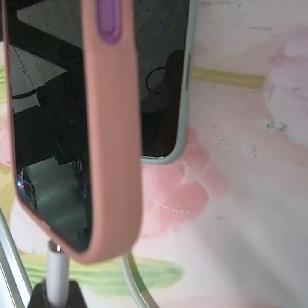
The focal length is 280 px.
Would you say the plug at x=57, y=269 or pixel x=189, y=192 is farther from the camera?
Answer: It's pixel x=189, y=192.
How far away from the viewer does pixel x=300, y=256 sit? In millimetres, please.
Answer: Somewhere near 162 millimetres.
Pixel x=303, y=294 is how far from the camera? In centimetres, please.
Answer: 16.0 centimetres, roughly.
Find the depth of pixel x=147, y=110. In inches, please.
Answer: Approximately 7.4 inches.
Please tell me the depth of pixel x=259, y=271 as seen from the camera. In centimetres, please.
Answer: Maybe 16.6 centimetres.
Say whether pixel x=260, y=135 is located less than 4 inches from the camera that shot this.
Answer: nope
